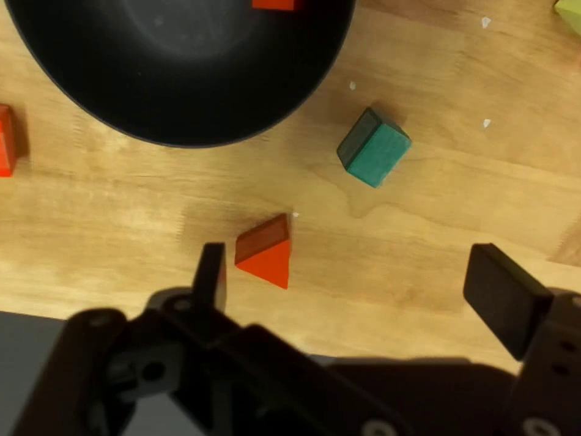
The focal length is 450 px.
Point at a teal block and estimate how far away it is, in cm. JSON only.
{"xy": [375, 144], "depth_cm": 29.1}
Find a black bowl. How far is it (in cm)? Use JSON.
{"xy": [191, 71], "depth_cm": 29.1}
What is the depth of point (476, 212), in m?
0.364
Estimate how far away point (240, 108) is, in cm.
27.2
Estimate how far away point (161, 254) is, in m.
0.369
